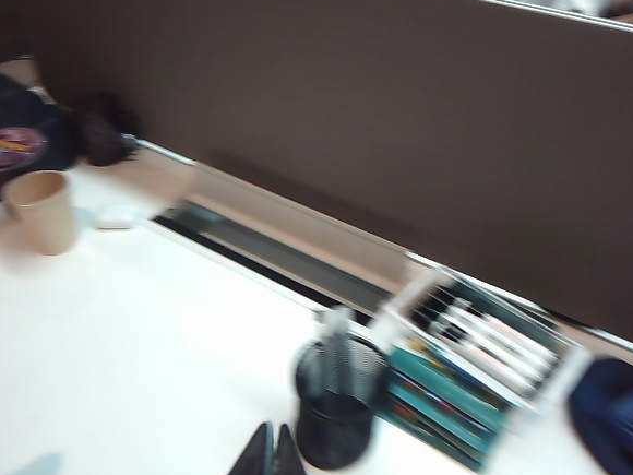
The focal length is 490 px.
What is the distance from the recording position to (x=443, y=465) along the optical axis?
0.480 m

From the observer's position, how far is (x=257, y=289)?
2.123ft

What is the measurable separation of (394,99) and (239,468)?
1.734 ft

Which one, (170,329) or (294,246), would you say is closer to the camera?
(170,329)

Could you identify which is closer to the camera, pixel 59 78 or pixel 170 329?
pixel 170 329

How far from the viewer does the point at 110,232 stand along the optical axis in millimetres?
725

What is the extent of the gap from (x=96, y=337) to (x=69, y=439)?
0.125m

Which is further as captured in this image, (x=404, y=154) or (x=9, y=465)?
(x=404, y=154)

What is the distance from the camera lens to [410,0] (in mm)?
493

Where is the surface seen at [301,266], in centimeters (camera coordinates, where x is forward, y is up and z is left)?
(68.4, -4.1, 2.0)

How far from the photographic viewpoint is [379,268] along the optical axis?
2.199 ft

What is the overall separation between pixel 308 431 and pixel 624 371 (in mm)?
343

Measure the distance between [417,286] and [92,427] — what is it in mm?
363

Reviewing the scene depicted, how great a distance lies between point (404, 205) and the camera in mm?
643

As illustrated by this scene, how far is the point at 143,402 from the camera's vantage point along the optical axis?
0.520 meters

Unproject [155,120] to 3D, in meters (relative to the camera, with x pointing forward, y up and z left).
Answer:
(0.831, 0.194, 0.267)

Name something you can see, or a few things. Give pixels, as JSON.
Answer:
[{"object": "black mesh pen cup", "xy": [335, 413]}]

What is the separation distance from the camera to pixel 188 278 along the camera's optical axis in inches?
25.93
